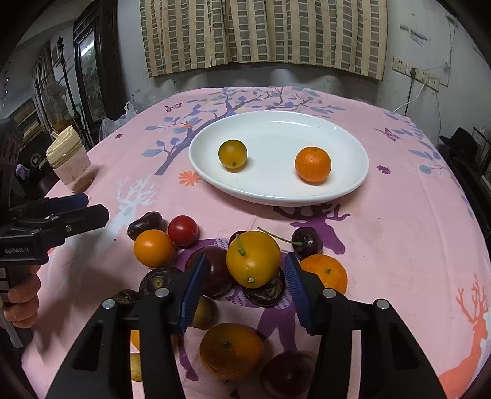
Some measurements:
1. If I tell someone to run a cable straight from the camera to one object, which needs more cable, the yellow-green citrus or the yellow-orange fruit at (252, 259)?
The yellow-green citrus
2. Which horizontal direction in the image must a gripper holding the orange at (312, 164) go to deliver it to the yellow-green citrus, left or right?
Left
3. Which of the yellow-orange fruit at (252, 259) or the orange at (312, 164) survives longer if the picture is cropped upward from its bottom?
The orange
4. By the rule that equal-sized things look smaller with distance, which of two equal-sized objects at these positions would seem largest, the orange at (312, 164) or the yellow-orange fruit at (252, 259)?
The yellow-orange fruit
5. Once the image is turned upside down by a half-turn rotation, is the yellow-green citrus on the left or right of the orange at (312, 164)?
Right
